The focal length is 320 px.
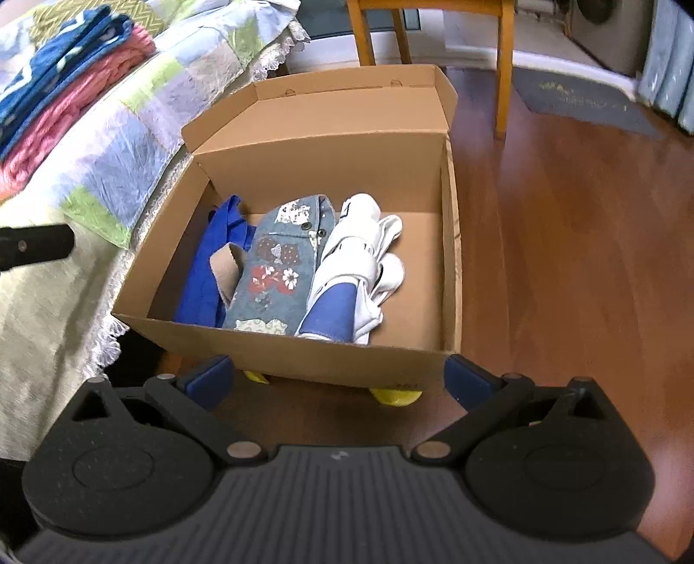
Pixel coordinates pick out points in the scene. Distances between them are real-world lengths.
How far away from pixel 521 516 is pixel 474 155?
0.779m

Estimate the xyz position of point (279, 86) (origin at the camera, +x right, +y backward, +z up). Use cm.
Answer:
(-9.7, -49.1, 34.3)

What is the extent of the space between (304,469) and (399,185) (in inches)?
13.85

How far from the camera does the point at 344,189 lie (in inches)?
15.20

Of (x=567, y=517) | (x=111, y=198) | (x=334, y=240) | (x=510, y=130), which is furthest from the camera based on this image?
(x=510, y=130)

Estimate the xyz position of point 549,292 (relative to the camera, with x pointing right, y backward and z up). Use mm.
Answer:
(362, -475, -11)

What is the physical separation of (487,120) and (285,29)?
651 mm

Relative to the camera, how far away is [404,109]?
0.370 metres

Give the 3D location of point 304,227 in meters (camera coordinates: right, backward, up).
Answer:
(-0.034, -0.347, 0.061)

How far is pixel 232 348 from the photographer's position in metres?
0.270

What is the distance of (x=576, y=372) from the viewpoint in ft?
1.318

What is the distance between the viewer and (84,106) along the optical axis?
0.371 m

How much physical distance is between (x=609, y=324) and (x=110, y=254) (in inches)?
32.22

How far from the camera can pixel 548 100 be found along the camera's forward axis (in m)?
0.774

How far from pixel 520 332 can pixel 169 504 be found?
51.7 cm

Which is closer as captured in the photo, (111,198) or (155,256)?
(155,256)

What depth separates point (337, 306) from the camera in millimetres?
276

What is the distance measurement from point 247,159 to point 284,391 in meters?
0.337

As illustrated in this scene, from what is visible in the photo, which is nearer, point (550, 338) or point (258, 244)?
point (258, 244)

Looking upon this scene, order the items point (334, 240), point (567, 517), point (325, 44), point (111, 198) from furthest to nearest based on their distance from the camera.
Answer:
point (325, 44) > point (111, 198) > point (334, 240) > point (567, 517)

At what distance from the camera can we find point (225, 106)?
43.3cm

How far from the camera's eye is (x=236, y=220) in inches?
15.31

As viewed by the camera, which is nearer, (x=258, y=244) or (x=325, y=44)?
(x=258, y=244)
